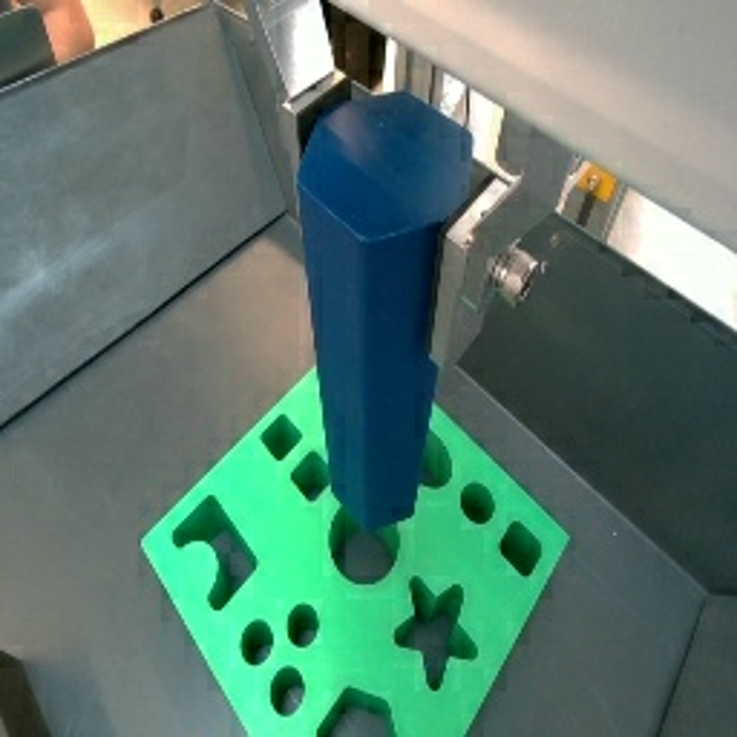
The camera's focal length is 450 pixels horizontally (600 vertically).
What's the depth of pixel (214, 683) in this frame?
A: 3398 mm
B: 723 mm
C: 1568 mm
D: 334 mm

D

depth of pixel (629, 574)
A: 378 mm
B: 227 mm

A

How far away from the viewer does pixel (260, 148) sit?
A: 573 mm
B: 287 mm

A

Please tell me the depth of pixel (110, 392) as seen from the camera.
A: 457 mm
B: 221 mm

A

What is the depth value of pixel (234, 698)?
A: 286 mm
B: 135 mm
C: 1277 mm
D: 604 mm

A

